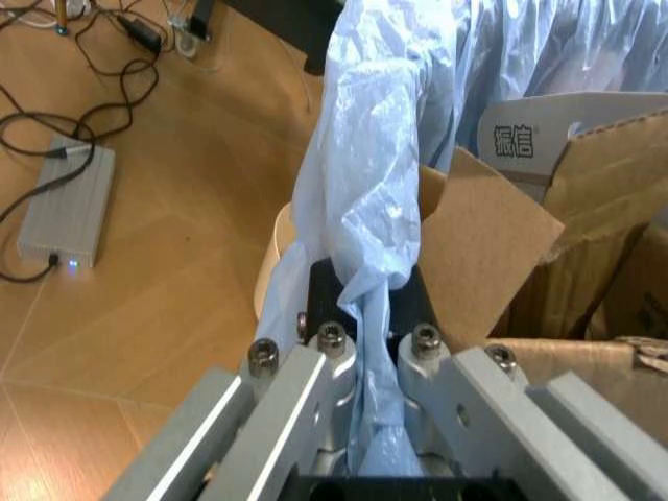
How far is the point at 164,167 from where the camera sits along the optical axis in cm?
104.6

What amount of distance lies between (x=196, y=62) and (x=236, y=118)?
0.770ft

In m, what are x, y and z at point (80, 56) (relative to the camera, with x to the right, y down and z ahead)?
(-0.791, -0.464, 1.058)

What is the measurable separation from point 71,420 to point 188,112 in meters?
0.796

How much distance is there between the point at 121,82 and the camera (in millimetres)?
1096

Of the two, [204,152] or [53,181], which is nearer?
[53,181]

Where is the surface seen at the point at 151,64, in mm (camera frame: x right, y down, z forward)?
(-633, -499, 1186)

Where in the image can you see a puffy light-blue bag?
(364, 189)

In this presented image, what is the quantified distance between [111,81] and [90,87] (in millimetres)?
64

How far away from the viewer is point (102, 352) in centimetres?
77.5

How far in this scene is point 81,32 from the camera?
3.595 feet

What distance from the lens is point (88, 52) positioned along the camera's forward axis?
1.080m

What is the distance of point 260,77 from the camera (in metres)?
1.446

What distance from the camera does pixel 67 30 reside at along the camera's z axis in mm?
1072

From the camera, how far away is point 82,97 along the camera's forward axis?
1005 mm

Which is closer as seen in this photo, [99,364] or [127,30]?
[99,364]

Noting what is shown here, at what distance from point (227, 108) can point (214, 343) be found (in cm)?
70.7

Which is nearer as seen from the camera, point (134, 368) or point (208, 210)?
point (134, 368)
